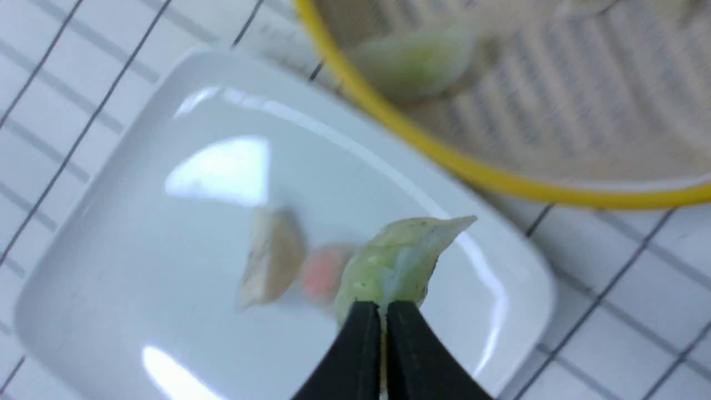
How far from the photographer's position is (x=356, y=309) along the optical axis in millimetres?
111

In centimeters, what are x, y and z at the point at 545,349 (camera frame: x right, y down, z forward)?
(10.2, 7.8, 27.3)

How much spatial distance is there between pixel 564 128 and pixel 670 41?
6.2 cm

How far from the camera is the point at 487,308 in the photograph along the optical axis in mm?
263

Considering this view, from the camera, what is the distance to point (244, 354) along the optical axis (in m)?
0.287

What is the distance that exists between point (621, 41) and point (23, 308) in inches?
14.03

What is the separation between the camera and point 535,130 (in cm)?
25.0

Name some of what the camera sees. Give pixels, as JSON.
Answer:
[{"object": "pale green dumpling", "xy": [397, 261]}]

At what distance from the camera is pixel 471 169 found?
20.8 centimetres

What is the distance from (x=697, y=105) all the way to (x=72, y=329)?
1.167ft

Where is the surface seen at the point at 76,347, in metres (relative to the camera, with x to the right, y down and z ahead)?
(-0.165, 0.085, 0.300)

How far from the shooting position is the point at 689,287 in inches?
10.23

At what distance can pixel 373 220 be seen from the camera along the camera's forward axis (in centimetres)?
26.8

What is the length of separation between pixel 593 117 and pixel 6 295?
343 mm

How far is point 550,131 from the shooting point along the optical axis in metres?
0.250
